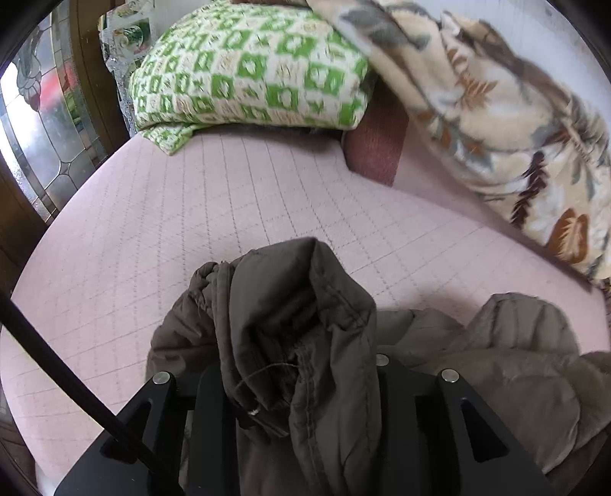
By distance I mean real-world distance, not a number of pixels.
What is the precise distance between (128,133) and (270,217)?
31.32 inches

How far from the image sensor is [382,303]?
0.781 feet

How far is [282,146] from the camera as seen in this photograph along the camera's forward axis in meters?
0.36

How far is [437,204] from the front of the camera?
13.55 inches

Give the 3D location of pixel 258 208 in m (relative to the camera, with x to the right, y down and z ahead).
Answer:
(-0.060, -0.061, 0.295)

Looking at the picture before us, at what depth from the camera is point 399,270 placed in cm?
26.2

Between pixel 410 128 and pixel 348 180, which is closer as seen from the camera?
pixel 410 128

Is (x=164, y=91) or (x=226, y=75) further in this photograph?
(x=164, y=91)

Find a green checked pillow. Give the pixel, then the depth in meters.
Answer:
(248, 69), 0.225 meters

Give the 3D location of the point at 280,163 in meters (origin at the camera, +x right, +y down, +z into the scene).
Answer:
(-0.037, -0.142, 0.343)

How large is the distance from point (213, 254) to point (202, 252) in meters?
0.01

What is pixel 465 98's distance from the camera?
0.706 feet

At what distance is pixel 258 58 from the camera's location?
213 millimetres

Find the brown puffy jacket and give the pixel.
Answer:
(290, 324)

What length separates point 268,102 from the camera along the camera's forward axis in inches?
10.17

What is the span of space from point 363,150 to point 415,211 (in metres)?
0.13

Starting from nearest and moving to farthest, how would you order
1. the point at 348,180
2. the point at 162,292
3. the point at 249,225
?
1. the point at 162,292
2. the point at 249,225
3. the point at 348,180

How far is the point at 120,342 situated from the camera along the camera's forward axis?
0.604ft

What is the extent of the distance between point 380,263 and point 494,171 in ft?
0.75
